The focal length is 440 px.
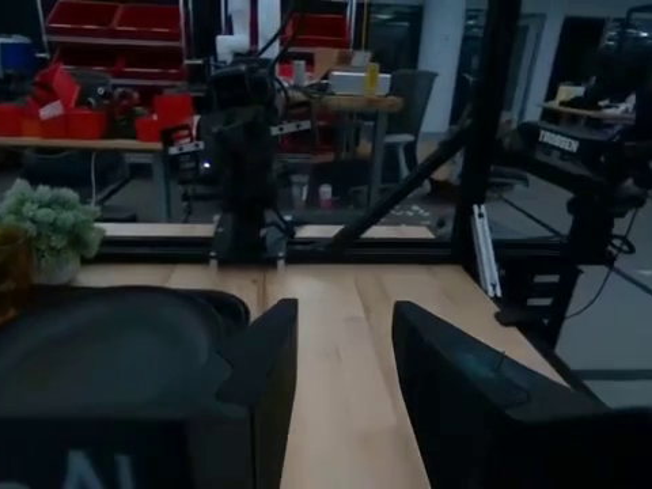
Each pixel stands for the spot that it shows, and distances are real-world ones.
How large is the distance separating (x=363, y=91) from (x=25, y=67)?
295.7 cm

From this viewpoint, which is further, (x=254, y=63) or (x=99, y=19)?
(x=99, y=19)

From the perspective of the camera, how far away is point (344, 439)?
40.2 cm

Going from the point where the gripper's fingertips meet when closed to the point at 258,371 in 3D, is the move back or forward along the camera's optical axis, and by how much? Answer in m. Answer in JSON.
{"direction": "back", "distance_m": 0.041}

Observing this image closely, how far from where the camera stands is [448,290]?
695 millimetres

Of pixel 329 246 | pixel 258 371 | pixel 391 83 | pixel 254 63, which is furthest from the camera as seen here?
pixel 391 83

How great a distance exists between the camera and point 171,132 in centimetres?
53.2

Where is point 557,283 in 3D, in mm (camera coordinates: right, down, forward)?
(429, 72, 823)

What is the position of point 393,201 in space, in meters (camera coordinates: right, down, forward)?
(0.112, -0.071, 0.739)

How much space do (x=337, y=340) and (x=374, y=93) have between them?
6.999 ft

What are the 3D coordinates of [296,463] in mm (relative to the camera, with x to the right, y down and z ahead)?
(-25, 189, 375)

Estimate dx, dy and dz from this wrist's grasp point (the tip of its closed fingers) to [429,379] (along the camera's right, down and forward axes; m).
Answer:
(0.012, 0.005, -0.027)

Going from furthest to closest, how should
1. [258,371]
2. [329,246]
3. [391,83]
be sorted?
[391,83], [329,246], [258,371]

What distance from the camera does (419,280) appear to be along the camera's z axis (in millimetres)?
724

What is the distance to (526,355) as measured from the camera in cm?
54.5

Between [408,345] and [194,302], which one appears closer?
[408,345]

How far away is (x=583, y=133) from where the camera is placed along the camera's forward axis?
836 mm

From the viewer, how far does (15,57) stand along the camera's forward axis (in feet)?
11.328

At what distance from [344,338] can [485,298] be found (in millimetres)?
255

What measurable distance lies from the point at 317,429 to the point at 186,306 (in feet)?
0.786

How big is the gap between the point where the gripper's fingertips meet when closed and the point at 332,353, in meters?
0.428

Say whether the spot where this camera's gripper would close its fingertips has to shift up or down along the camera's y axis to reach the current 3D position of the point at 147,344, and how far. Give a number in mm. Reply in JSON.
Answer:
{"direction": "down", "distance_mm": 98}

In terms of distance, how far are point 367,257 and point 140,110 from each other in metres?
1.807

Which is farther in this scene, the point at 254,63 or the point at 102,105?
the point at 102,105

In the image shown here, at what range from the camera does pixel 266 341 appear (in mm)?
80

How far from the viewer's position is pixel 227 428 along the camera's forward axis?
4.9cm

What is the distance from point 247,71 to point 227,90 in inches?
1.31
